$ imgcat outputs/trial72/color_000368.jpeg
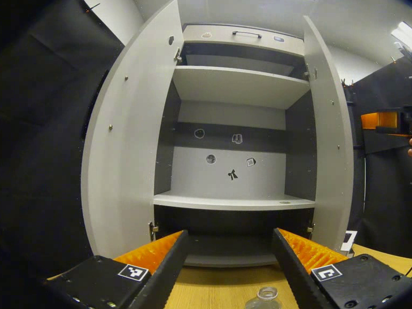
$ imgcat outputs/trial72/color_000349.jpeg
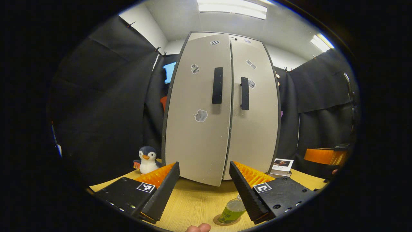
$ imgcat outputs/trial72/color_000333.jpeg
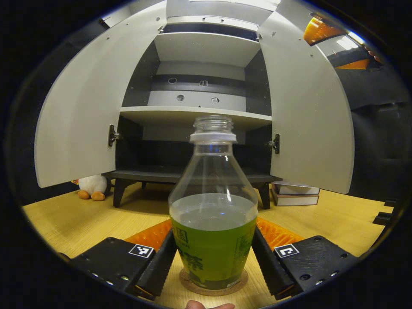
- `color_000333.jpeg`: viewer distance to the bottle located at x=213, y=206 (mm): 78
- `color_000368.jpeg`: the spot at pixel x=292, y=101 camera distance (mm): 588
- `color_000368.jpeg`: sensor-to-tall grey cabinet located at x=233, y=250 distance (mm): 477
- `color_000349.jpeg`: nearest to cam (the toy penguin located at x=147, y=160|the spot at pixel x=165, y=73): toy penguin located at x=147, y=160
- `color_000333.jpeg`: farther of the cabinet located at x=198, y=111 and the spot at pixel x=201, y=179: cabinet located at x=198, y=111
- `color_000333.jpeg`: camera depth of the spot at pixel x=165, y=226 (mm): 117
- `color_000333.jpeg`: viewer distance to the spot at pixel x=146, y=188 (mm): 543
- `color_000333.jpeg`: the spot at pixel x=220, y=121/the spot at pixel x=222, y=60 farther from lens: spot at pixel x=222, y=60
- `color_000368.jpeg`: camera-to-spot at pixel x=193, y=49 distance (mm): 543
